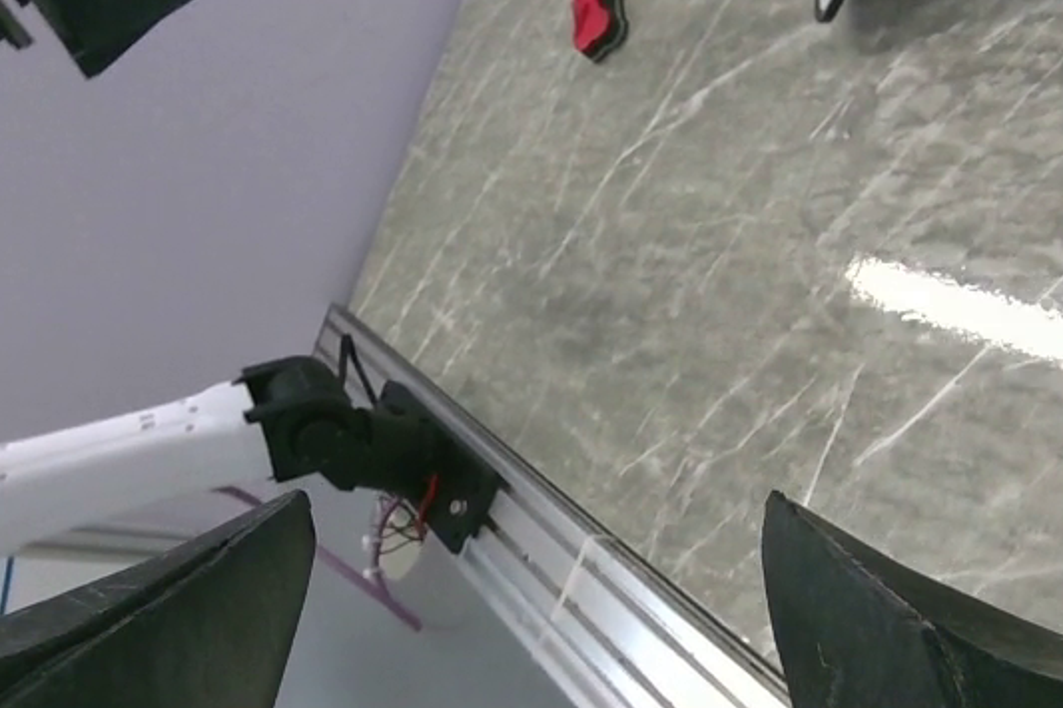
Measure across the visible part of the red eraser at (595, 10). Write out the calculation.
Actual span ≈ 3.7 cm
Opposite edges: (573, 11), (623, 9)
Span in the image = √((623 − 573)² + (11 − 9)²) = 50 px
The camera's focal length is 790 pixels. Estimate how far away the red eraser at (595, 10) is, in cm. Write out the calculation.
Distance from the camera = focal length × actual span ÷ span in the image = 790 × 3.7 ÷ 50 = 58.5 cm
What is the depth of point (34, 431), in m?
0.749
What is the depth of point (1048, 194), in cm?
32.5
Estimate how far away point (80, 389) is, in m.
0.757
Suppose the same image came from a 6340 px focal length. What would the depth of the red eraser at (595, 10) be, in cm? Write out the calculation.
Distance from the camera = focal length × actual span ÷ span in the image = 6340 × 3.7 ÷ 50 = 469.2 cm
